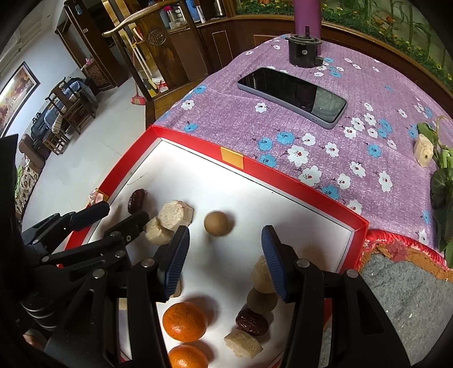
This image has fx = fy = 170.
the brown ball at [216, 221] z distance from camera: 0.135 m.
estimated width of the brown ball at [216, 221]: 0.020 m.
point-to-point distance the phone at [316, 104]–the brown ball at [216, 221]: 0.196 m.
